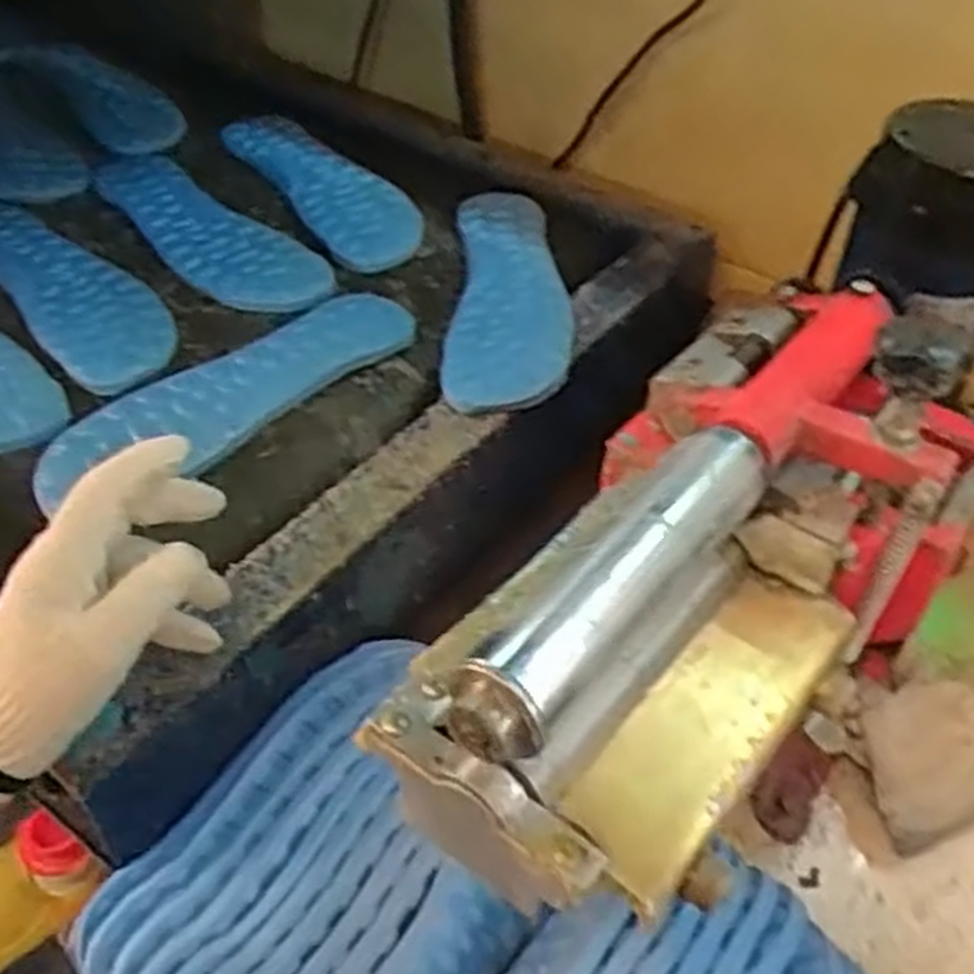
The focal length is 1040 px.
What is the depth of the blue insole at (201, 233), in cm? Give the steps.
Endpoints: (96, 168), (312, 306)
Physical span: about 19.2 cm
Span in pixels = sqrt((312 - 96)^2 + (306 - 168)^2) = 256 px
Distance = focal length * physical span / span in pixels = 1040 * 19.2 / 256 = 78.0 cm
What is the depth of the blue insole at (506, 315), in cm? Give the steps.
Endpoints: (524, 195), (500, 410)
Physical span: about 15.1 cm
Span in pixels = sqrt((524 - 500)^2 + (410 - 195)^2) = 216 px
Distance = focal length * physical span / span in pixels = 1040 * 15.1 / 216 = 72.7 cm
